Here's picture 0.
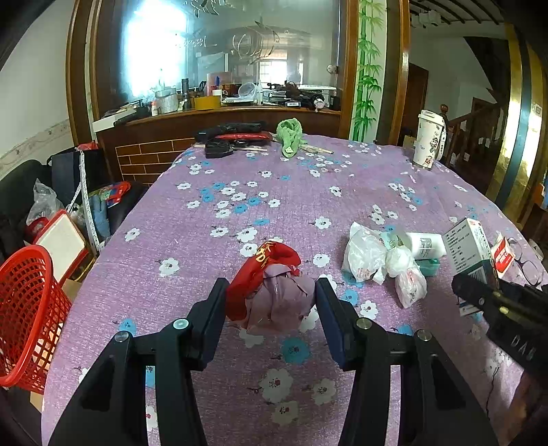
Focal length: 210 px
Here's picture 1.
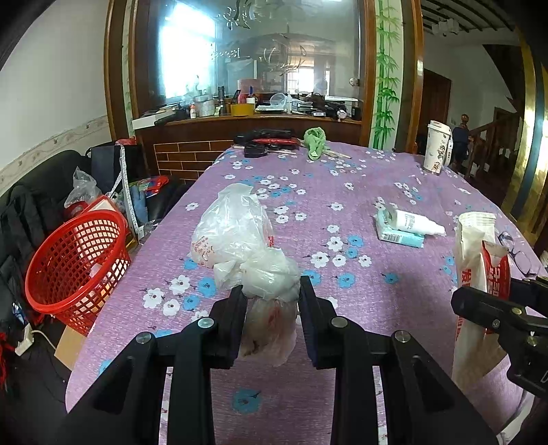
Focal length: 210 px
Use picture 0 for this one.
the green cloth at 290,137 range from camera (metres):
0.50
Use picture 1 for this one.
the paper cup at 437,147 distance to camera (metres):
0.51
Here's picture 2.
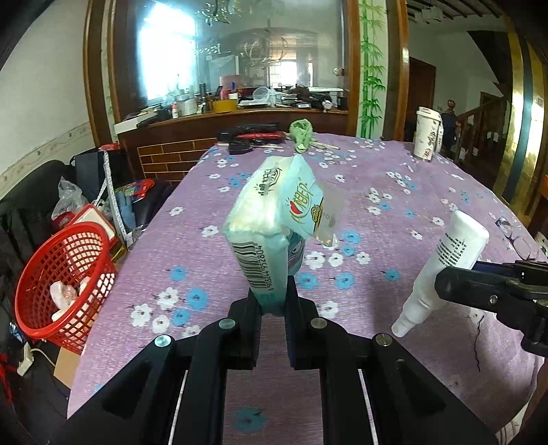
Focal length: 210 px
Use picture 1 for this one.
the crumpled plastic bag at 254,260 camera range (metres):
0.09
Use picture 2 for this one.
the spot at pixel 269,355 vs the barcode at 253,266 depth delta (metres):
0.08
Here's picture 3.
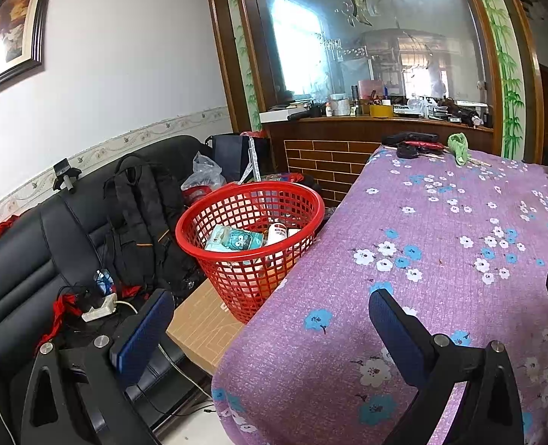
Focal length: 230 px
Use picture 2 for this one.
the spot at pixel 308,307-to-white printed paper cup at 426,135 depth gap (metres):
0.42
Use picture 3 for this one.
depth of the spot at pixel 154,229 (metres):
0.74
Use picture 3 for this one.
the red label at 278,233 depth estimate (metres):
0.34
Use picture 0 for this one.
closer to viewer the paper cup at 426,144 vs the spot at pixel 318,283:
spot at pixel 318,283
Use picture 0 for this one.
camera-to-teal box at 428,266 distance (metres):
0.19
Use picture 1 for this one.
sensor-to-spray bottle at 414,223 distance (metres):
0.26
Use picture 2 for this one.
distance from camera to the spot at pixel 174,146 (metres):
0.90
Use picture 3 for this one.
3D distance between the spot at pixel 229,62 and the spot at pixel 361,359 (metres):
1.60
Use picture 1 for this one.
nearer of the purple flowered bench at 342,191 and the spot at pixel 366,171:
purple flowered bench at 342,191
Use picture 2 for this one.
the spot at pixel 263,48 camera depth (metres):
0.74
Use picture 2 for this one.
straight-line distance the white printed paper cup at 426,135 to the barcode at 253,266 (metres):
0.74
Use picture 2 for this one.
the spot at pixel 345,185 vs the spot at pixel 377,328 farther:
spot at pixel 345,185
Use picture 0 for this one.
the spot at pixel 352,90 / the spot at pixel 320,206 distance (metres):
0.70
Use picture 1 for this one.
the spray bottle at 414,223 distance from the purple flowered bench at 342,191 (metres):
0.17
